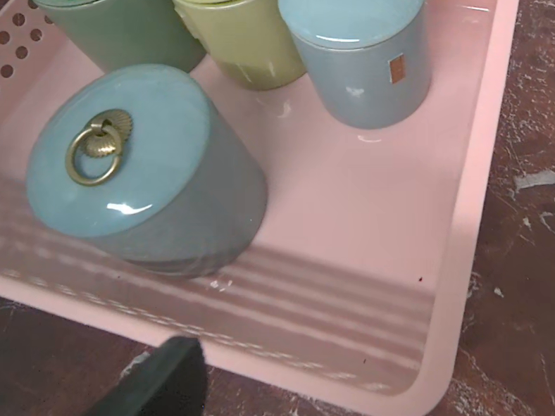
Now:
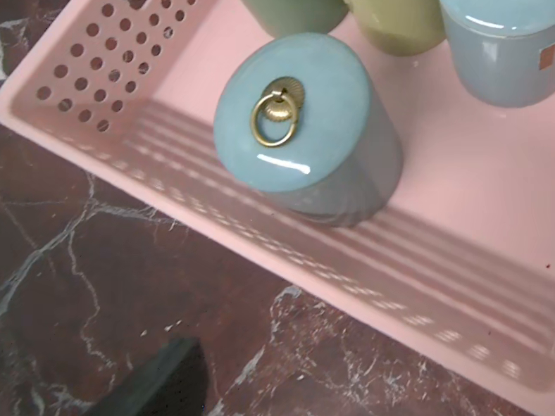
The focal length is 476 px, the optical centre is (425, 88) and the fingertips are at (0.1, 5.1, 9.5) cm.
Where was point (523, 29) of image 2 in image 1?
[368, 41]
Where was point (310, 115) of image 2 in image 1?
[137, 146]
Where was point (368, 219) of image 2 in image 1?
[230, 263]
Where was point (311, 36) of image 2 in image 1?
[148, 68]
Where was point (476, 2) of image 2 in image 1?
[321, 19]
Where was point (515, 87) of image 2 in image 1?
[373, 105]
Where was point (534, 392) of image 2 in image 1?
[384, 396]
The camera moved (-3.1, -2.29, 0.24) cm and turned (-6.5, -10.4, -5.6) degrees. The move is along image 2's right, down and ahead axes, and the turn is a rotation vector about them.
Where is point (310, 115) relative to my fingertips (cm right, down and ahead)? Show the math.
Match in image 1: (137, 146)
Lens distortion: small
Without the rotation = (137, 146) rotated by (6.5, 10.4, 5.6) degrees = (244, 67)
Disparity in x = 244 - 310 = -66 px
Pixels from centre = 244 - 425 = -181 px
Depth = (focal length * move right - pixels from centre * move ahead) / disparity = (476 * (-3.1) - (-181) * 0.24) / (-66) = (-1475.6 - (-43.44)) / (-66) = -1432.16 / (-66) = 21.7 cm
Right of the camera = (x - centre x) * depth / focal length = (310 - 425) * 21.7 / 476 = -5.2 cm
Down from the camera = (y - centre y) * depth / focal length = (115 - 88) * 21.7 / 476 = 1.2 cm
From the fingertips = (right, down, depth) - fingertips = (-5.2, 1.2, 21.7) - (0.1, 5.1, 9.5) = (-5.3, -3.9, 12.2) cm
Between the fingers? no
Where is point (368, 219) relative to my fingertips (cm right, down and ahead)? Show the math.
Match in image 1: (230, 263)
Lens distortion: small
Without the rotation = (230, 263) rotated by (6.5, 10.4, 5.6) degrees = (317, 182)
Disparity in x = 317 - 368 = -51 px
Pixels from centre = 317 - 425 = -108 px
Depth = (focal length * move right - pixels from centre * move ahead) / disparity = (476 * (-3.1) - (-108) * 0.24) / (-51) = (-1475.6 - (-25.92)) / (-51) = -1449.68 / (-51) = 28.4 cm
Right of the camera: about -3.4 cm
Down from the camera: about 7.3 cm
From the fingertips = (right, down, depth) - fingertips = (-3.4, 7.3, 28.4) - (0.1, 5.1, 9.5) = (-3.5, 2.2, 18.9) cm
Between the fingers? no
